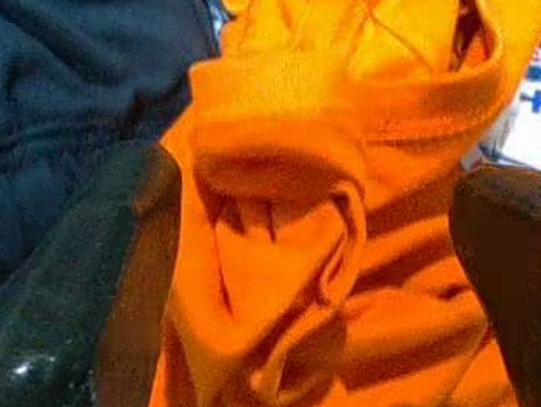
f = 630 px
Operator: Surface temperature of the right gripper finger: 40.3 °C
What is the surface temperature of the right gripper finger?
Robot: The right gripper finger's surface temperature is 40.3 °C.
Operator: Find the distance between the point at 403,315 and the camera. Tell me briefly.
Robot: About 0.17 m.
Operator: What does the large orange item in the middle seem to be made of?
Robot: Soft knitted fabric
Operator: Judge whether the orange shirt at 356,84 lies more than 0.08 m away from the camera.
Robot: Yes.
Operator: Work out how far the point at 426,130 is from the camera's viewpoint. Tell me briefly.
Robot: Roughly 0.17 m.
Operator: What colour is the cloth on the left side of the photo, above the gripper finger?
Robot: The cloth on the left is dark navy blue.
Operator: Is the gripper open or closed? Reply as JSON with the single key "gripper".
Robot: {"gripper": "open"}
